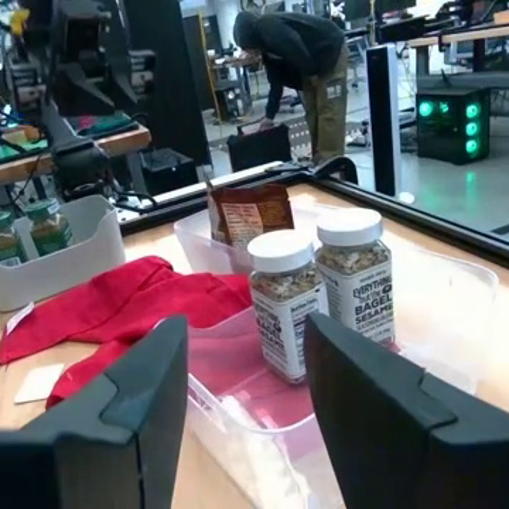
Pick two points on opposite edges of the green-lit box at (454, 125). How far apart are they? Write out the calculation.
True size ≈ 69.2 cm
Opposite edges: (416, 125), (488, 125)
Size in the image = 488 - 416 = 72 px
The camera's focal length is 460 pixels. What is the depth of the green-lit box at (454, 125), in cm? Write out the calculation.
Distance from the camera = focal length * true size / size in the image = 460 * 69.2 / 72 = 442.1 cm
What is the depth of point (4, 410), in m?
0.40
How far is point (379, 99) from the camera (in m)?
1.44
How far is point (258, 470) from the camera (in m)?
0.29
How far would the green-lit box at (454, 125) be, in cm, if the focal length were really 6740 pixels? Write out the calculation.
Distance from the camera = focal length * true size / size in the image = 6740 * 69.2 / 72 = 6477.9 cm
